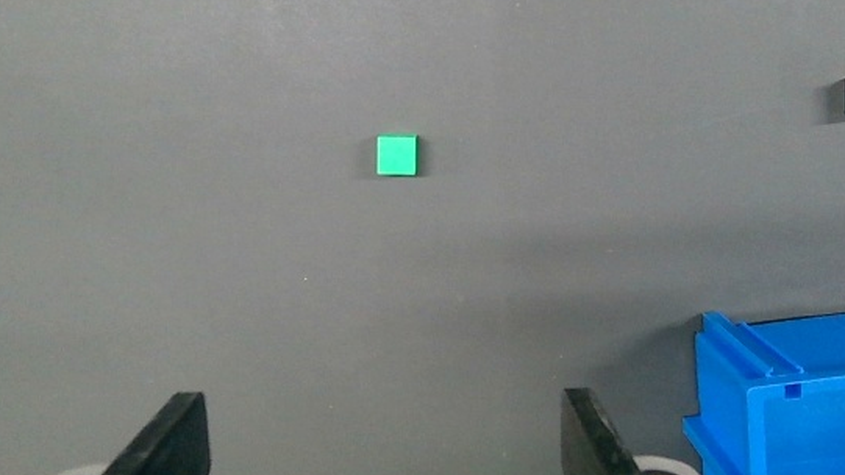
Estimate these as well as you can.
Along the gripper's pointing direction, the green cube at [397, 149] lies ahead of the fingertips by 407 mm.
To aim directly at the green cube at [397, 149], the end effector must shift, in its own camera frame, up.
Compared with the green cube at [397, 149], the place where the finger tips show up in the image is lower.
